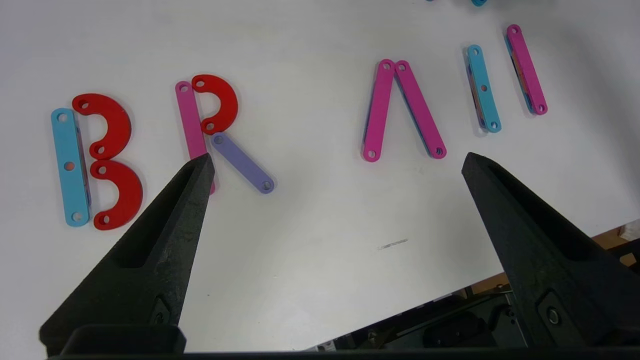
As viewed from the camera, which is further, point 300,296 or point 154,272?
point 300,296

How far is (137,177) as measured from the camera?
0.33m

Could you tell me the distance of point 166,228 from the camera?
0.09m

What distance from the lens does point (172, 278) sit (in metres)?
0.09

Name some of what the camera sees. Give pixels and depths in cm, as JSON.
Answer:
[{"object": "pink bar", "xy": [192, 127], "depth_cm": 34.9}, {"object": "purple bar", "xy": [242, 163], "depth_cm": 35.1}, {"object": "blue bar", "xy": [69, 167], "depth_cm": 31.9}]

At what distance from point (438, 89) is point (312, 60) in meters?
0.17

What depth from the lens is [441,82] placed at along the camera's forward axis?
0.42m

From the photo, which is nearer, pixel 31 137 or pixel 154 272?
pixel 154 272

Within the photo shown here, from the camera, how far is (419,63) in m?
0.42

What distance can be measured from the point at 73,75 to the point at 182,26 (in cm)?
12.7

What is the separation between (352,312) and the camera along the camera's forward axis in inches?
13.74

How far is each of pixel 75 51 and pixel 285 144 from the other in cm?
24.7

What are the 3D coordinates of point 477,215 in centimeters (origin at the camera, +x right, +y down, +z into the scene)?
(19.7, 4.6, 39.3)

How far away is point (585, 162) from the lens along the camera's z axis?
434 mm

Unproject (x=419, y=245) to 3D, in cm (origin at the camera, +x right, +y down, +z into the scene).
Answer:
(12.0, 7.9, 37.5)

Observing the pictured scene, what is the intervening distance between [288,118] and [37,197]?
26.6cm

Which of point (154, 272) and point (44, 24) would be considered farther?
point (44, 24)

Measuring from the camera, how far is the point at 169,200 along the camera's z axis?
0.10 m
